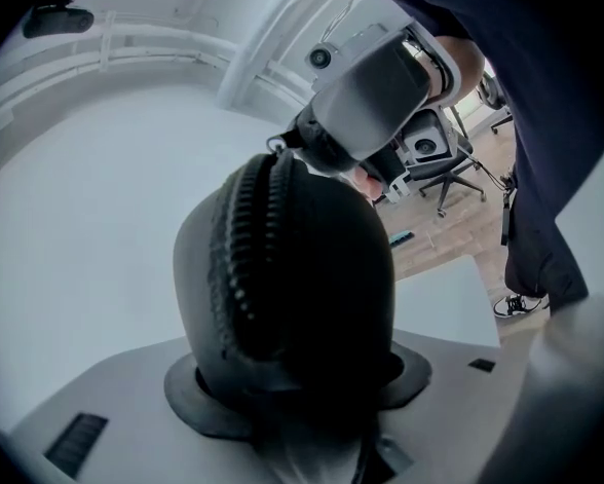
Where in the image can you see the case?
(309, 284)

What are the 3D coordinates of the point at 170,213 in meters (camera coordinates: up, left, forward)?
(0.114, 0.509, 0.488)

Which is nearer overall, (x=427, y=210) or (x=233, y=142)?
(x=233, y=142)

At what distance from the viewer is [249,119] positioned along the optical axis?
1198 mm

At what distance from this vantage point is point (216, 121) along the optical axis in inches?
36.11

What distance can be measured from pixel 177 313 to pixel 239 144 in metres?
1.064

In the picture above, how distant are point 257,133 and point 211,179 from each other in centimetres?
78.4

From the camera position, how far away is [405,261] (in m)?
1.230

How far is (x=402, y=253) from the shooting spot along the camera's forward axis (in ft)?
4.261

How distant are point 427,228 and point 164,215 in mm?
1821

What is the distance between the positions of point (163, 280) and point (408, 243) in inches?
67.16

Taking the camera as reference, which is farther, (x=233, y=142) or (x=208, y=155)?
(x=233, y=142)

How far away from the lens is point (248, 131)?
1082 mm

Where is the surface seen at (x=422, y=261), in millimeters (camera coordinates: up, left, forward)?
(-157, -1003, 1094)

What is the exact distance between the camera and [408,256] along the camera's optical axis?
123.3 cm

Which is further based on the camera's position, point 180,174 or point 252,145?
point 252,145

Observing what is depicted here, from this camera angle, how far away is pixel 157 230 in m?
0.435

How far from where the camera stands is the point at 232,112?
111.7 centimetres
